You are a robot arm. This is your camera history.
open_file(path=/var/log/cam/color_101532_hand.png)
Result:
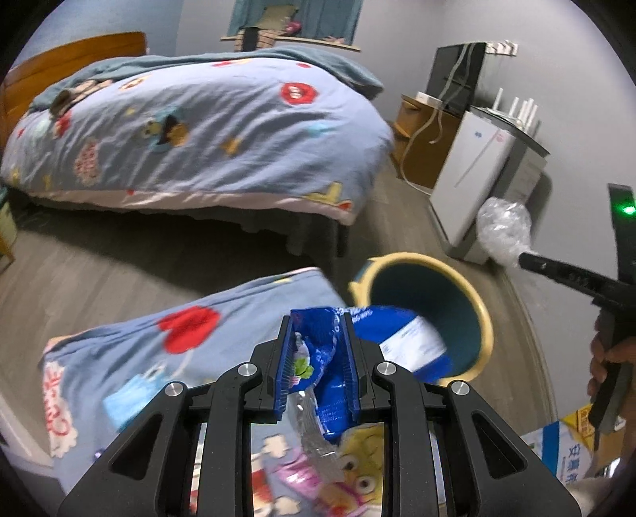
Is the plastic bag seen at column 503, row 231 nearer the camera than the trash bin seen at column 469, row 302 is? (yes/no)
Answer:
yes
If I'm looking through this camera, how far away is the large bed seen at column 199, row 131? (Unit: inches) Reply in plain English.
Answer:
From the viewpoint of this photo, the large bed seen at column 199, row 131 is 17 inches away.
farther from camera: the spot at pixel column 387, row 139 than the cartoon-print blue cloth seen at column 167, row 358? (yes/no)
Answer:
yes
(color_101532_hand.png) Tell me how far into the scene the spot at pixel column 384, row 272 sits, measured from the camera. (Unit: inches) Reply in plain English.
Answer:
The spot at pixel column 384, row 272 appears at a camera distance of 17 inches.
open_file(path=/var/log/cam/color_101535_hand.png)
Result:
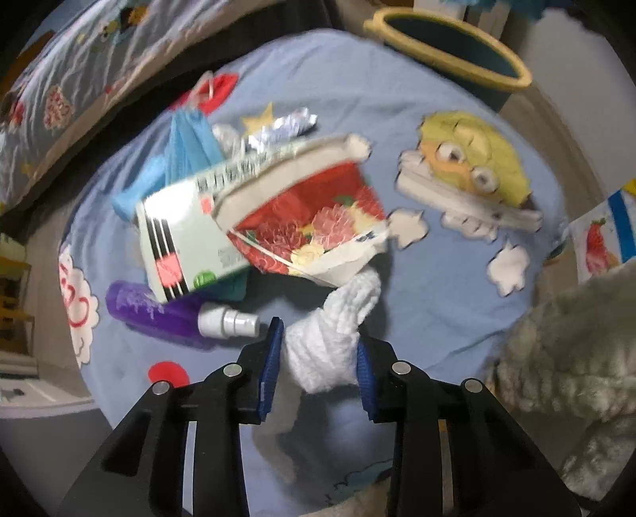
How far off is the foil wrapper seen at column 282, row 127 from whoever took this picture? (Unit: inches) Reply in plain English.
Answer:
The distance from the camera to the foil wrapper seen at column 282, row 127 is 7 inches.
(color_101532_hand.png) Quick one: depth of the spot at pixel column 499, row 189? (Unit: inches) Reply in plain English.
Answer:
The camera sees the spot at pixel column 499, row 189 at a depth of 27 inches.
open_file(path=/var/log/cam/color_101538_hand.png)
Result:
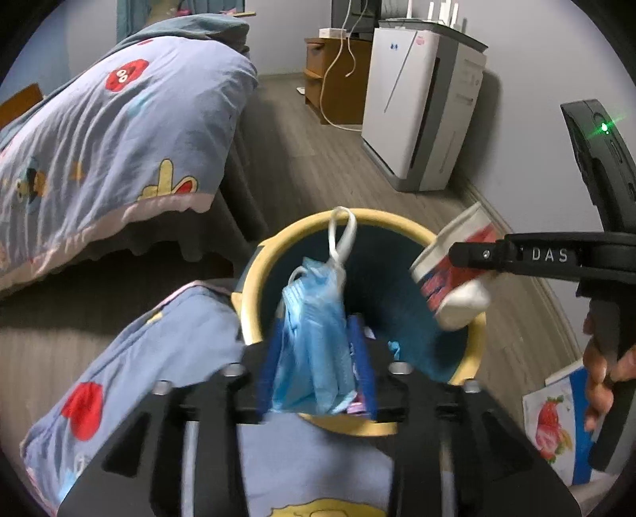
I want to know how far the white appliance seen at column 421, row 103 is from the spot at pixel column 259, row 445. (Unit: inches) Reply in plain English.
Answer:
The Euclidean distance from the white appliance seen at column 421, row 103 to the spot at pixel column 259, row 445 measures 32 inches.
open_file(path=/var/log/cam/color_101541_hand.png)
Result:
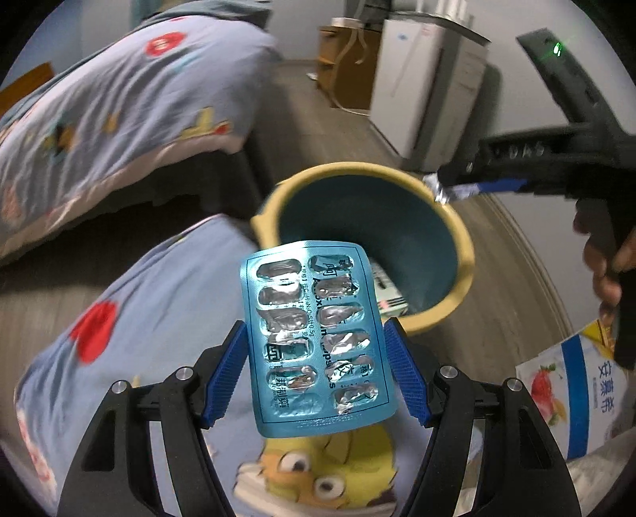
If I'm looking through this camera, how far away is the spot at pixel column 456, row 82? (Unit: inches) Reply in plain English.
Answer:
The spot at pixel column 456, row 82 is at a depth of 21 inches.
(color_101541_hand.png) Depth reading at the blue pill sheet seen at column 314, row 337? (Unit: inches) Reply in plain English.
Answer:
The distance from the camera to the blue pill sheet seen at column 314, row 337 is 4 inches.
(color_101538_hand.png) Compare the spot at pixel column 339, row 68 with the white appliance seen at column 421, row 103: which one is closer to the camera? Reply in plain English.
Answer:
When the spot at pixel column 339, row 68 and the white appliance seen at column 421, row 103 are compared by distance to the camera, the closer is the white appliance seen at column 421, row 103.
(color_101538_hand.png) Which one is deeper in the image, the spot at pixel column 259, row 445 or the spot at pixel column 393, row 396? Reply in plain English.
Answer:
Between the spot at pixel column 393, row 396 and the spot at pixel column 259, row 445, the object deeper in the scene is the spot at pixel column 259, row 445.
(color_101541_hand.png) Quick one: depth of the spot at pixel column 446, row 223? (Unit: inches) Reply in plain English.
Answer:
The camera sees the spot at pixel column 446, row 223 at a depth of 12 inches.
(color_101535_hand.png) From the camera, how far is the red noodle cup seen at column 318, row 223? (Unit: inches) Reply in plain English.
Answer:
From where the picture was taken, the red noodle cup seen at column 318, row 223 is about 5 inches away.
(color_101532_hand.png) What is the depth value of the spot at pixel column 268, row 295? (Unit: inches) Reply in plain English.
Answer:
From the lens, the spot at pixel column 268, row 295 is about 14 inches away.
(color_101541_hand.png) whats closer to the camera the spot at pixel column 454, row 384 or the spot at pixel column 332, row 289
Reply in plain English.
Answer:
Of the spot at pixel column 454, row 384 and the spot at pixel column 332, row 289, the one in front from the camera's view is the spot at pixel column 454, row 384.
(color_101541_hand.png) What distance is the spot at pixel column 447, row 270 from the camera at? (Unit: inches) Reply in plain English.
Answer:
The camera depth at the spot at pixel column 447, row 270 is 12 inches.
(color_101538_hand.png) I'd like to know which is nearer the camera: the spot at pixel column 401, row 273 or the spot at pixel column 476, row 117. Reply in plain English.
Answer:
Checking the spot at pixel column 401, row 273 against the spot at pixel column 476, row 117, the one with less depth is the spot at pixel column 401, row 273.
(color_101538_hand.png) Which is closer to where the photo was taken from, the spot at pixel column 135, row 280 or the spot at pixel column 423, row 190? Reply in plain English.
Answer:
Of the spot at pixel column 135, row 280 and the spot at pixel column 423, row 190, the one in front from the camera's view is the spot at pixel column 135, row 280.
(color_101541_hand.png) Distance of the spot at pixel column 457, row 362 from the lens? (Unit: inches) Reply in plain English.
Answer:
From where the picture was taken, the spot at pixel column 457, row 362 is about 17 inches away.
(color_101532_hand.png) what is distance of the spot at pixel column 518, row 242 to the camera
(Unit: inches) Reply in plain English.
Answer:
Looking through the camera, the spot at pixel column 518, row 242 is about 8 inches away.
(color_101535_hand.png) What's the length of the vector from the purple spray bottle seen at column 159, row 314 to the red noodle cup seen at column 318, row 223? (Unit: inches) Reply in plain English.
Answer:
A string stretched from the purple spray bottle seen at column 159, row 314 to the red noodle cup seen at column 318, row 223 would measure 5 inches.
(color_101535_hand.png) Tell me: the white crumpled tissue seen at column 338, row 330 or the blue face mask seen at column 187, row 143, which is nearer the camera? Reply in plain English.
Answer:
The nearer to the camera, of the white crumpled tissue seen at column 338, row 330 and the blue face mask seen at column 187, row 143, is the white crumpled tissue.
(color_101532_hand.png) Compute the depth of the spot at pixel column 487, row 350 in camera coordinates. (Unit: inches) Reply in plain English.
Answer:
From the look of it, the spot at pixel column 487, row 350 is 12 inches from the camera.
